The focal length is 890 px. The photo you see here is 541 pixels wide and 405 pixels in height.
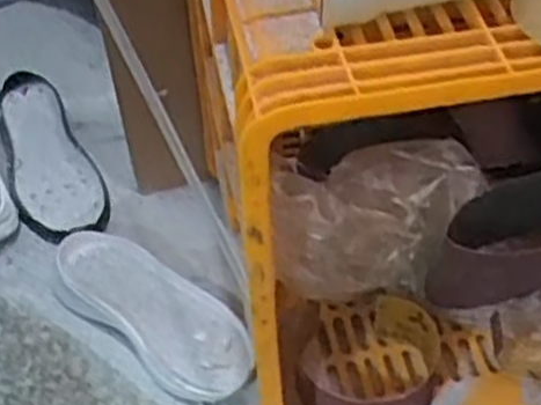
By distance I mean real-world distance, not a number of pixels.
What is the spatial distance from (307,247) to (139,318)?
0.22 meters

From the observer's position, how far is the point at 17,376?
93.9 centimetres

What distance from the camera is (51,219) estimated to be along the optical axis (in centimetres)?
107.5

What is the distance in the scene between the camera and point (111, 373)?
0.95m

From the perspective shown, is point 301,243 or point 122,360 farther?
point 122,360

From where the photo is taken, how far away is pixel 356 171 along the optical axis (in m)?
0.91

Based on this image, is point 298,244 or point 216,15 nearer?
point 216,15

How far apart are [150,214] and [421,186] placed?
1.103 ft

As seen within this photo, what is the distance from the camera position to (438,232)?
902 mm

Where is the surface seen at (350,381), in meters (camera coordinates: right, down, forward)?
(0.083, 0.184, 0.921)

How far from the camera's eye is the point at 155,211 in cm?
108.2

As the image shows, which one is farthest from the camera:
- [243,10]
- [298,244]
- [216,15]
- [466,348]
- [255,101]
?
[466,348]

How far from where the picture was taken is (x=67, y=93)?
3.872ft

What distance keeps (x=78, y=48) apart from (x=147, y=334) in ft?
1.71

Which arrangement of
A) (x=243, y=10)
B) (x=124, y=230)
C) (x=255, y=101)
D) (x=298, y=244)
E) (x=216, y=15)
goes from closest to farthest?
(x=255, y=101), (x=243, y=10), (x=216, y=15), (x=298, y=244), (x=124, y=230)

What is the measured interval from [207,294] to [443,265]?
0.26m

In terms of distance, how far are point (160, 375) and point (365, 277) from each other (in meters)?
0.23

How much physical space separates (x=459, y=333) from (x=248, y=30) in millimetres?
480

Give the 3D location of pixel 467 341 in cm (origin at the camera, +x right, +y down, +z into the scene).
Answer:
(20.6, 14.6, 93.1)

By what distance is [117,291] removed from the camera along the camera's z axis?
3.214 ft

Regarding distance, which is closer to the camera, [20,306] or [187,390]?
[187,390]

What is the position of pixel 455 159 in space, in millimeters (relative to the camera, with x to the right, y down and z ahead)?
(199, -47, 948)

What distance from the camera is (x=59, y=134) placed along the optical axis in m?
1.13
